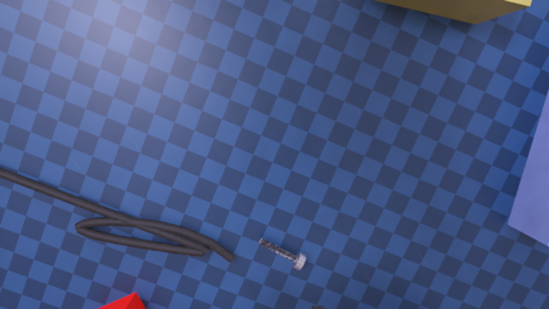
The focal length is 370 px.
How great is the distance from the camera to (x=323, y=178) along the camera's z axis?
0.878 ft

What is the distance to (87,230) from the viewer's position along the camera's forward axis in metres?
0.263

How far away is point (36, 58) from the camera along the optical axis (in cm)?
24.9

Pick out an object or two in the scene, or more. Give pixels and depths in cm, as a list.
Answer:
- bolt [295,259]: 26.9 cm

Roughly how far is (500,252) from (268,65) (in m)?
0.222

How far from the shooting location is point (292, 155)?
26.4 cm

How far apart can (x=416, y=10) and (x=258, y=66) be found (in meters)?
0.113

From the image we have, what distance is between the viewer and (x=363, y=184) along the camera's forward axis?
0.269 meters

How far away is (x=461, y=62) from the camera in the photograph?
257 millimetres

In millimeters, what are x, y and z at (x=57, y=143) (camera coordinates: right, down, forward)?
(-150, -7, 258)

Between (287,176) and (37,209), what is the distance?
18.0cm

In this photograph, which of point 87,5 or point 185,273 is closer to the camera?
point 87,5

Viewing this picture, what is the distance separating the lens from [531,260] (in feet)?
0.926

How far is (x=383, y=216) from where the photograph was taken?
0.897 ft

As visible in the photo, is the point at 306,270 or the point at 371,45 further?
the point at 306,270

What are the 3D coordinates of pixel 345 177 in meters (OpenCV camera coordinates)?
(0.051, 0.016, 0.268)

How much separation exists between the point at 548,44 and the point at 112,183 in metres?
0.318
